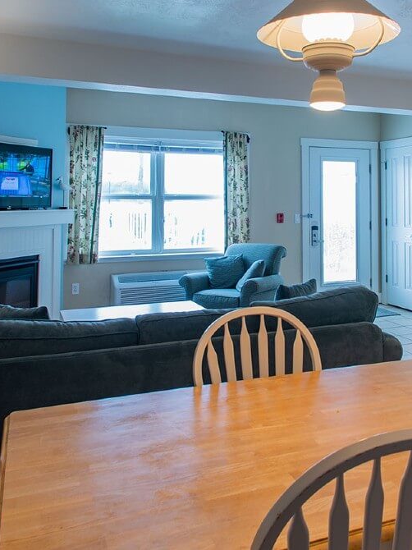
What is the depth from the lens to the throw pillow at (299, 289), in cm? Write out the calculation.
Opposite edges: (277, 294), (317, 286)
Actual span across the line of sight ≈ 22.9 cm
Apparent span = √((317 − 277)² + (294 − 286)²) = 41 px
Focal length ≈ 600 px
Depth = focal length × actual span ÷ apparent span = 600 × 22.9 ÷ 41 = 335.1 cm
